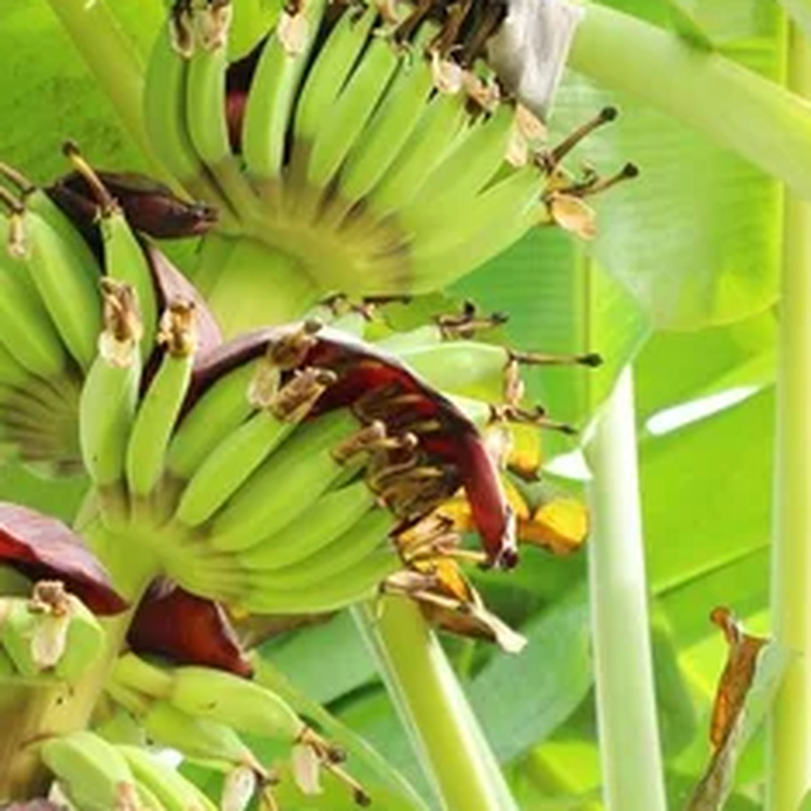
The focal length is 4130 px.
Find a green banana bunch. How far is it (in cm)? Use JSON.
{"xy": [365, 116], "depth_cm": 201.2}
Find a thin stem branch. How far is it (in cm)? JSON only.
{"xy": [795, 268], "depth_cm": 267.7}
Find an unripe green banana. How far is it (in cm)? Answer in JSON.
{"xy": [278, 81], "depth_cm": 203.2}
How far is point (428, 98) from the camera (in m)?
2.014
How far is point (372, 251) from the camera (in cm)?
208.7
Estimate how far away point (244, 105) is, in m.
2.063
